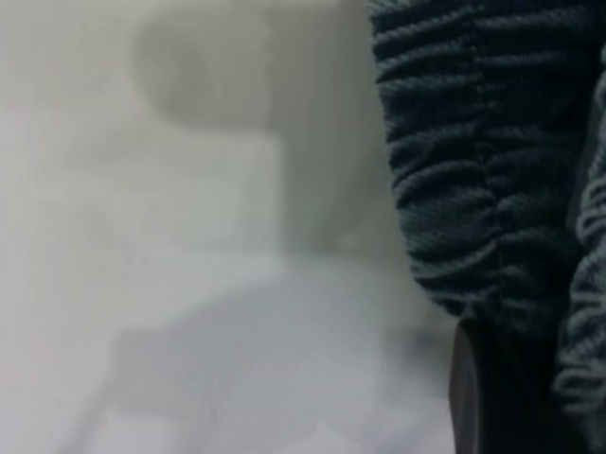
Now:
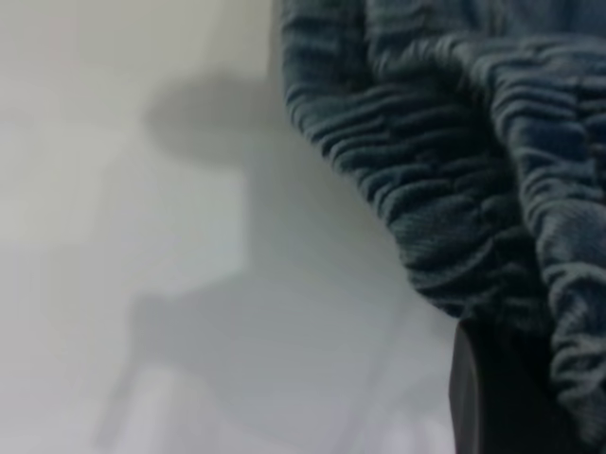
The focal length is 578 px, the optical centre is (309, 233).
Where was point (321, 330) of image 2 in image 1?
[377, 287]
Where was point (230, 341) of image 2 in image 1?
[249, 296]
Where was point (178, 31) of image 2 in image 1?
out of view
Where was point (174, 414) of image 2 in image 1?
[167, 392]
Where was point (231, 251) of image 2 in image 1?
[256, 166]
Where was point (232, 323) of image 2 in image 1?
[253, 271]
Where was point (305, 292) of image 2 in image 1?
[358, 233]
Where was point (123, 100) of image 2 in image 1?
out of view
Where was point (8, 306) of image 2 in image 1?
out of view
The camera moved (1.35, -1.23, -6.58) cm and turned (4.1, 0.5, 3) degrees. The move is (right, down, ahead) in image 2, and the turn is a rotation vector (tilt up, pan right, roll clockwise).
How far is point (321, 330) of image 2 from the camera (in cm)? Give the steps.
Match in image 1: (377, 287)
Lens distortion: small
With the camera's turn undone = (377, 287) rotated by (-4.1, -0.5, -3) degrees = (376, 325)
Disparity in x = 376 − 321 = 55 px
Pixels from centre = 376 − 309 = 67 px
Depth = (focal length × move right − pixels from centre × move ahead) / disparity = (578 × 1.35 − 67 × (-6.58)) / 55 = (780.3 − (-440.86)) / 55 = 1221.16 / 55 = 22.2 cm
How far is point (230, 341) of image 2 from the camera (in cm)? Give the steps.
Match in image 1: (249, 296)
Lens distortion: small
With the camera's turn undone = (249, 296) rotated by (-4.1, -0.5, -3) degrees = (248, 342)
Disparity in x = 248 − 230 = 18 px
Pixels from centre = 248 − 309 = -61 px
Depth = (focal length × move right − pixels from centre × move ahead) / disparity = (578 × 1.35 − (-61) × (-6.58)) / 18 = (780.3 − 401.38) / 18 = 378.92 / 18 = 21.1 cm
